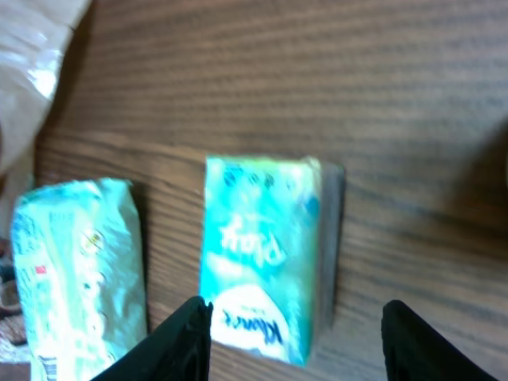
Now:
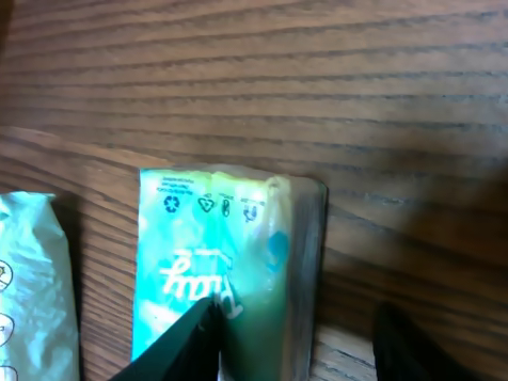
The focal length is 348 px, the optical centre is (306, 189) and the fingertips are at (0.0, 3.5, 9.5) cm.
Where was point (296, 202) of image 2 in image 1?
[324, 177]
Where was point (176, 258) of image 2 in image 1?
[232, 221]
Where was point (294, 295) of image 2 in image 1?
[322, 246]
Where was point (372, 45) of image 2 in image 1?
[378, 65]
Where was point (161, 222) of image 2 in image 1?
[222, 194]
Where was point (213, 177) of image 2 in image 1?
[261, 160]
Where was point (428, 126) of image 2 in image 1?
[419, 123]
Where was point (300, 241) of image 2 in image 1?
[327, 207]
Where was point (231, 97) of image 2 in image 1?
[270, 104]
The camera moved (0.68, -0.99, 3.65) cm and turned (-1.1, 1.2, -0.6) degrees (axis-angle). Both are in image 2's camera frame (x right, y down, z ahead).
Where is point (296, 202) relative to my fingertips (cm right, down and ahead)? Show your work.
In image 1: (324, 177)
Lens distortion: small
With the camera's turn undone = (324, 177) rotated by (1.1, -1.2, 0.6) degrees = (317, 170)
Disparity in y = 170 - 202 = -32 px
Pixels from centre = 170 - 189 = -19 px
Depth = (focal length * move down - pixels from centre * move ahead) / disparity = (348 * (-0.99) - (-19) * 3.65) / (-32) = (-344.52 - (-69.35)) / (-32) = -275.17 / (-32) = 8.6 cm
Right of the camera = (x - centre x) * depth / focal length = (296 - 306) * 8.6 / 348 = -0.2 cm
Down from the camera = (y - centre y) * depth / focal length = (202 - 189) * 8.6 / 348 = 0.3 cm
From the fingertips = (right, down, depth) - fingertips = (-0.2, 0.3, 8.6) - (0.0, 3.5, 9.5) = (-0.2, -3.2, -0.9) cm
Between the fingers? no
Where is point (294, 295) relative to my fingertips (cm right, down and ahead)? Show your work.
In image 1: (322, 246)
Lens distortion: small
With the camera's turn undone = (322, 246) rotated by (1.1, -1.2, 0.6) degrees = (314, 239)
Disparity in y = 239 - 295 = -56 px
Pixels from centre = 239 - 189 = 50 px
Depth = (focal length * move down - pixels from centre * move ahead) / disparity = (348 * (-0.99) - 50 * 3.65) / (-56) = (-344.52 - 182.5) / (-56) = -527.02 / (-56) = 9.4 cm
Right of the camera = (x - centre x) * depth / focal length = (294 - 306) * 9.4 / 348 = -0.3 cm
Down from the camera = (y - centre y) * depth / focal length = (295 - 189) * 9.4 / 348 = 2.9 cm
From the fingertips = (right, down, depth) - fingertips = (-0.3, 2.9, 9.4) - (0.0, 3.5, 9.5) = (-0.3, -0.6, -0.1) cm
Between the fingers? yes
